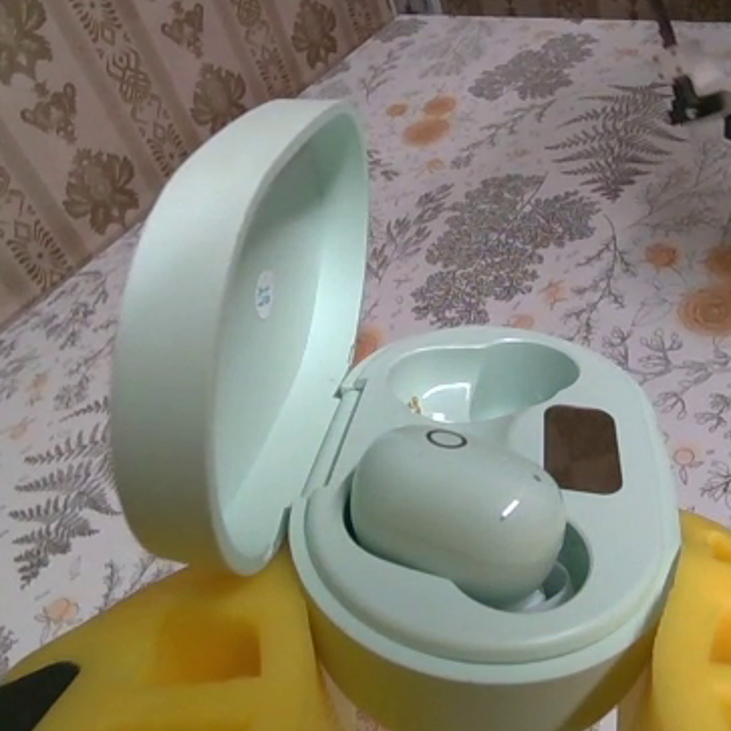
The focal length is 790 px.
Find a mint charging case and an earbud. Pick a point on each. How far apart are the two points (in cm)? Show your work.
Mint charging case: pixel (244, 415), depth ≈ 8.4 cm
Earbud: pixel (450, 506), depth ≈ 7.1 cm
Gap across the image ≈ 2.3 cm
Depth gap = 8.4 − 7.1 = 1.3 cm
Distance = √(gap across the image² + depth gap²) = √(2.3² + 1.3²) = 2.6 cm
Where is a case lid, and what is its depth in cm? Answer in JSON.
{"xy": [270, 315], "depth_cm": 9.3}
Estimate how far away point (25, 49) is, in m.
0.563
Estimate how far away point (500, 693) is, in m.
0.064
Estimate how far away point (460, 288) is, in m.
0.476
